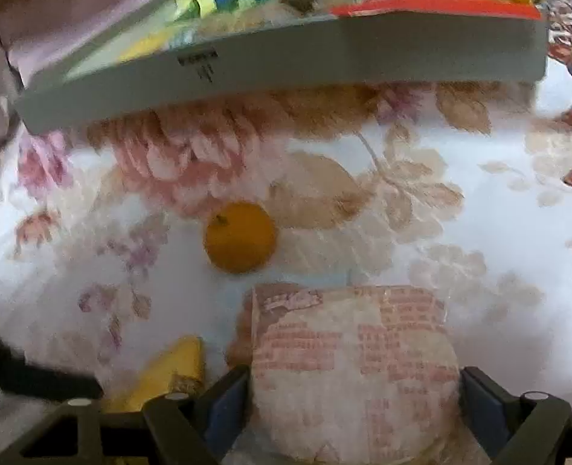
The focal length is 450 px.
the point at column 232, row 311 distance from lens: 8.3 in
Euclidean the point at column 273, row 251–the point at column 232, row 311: 1.5 in
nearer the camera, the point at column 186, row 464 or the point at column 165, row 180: the point at column 186, row 464
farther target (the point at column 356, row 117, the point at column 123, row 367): the point at column 356, row 117
